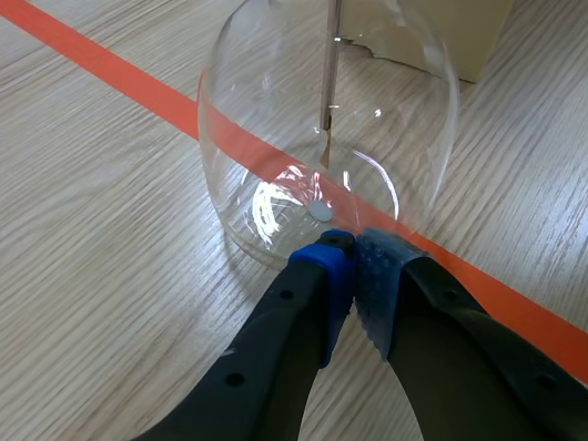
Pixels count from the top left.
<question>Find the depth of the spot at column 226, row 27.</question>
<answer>Looks like 0.283 metres.</answer>
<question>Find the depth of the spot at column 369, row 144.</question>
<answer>Looks like 0.224 metres.</answer>
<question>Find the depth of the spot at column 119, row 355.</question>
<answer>Looks like 0.169 metres.</answer>
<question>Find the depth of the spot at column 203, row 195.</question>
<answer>Looks like 0.210 metres.</answer>
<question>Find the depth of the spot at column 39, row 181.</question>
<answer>Looks like 0.218 metres.</answer>
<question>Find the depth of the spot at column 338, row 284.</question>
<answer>Looks like 0.110 metres.</answer>
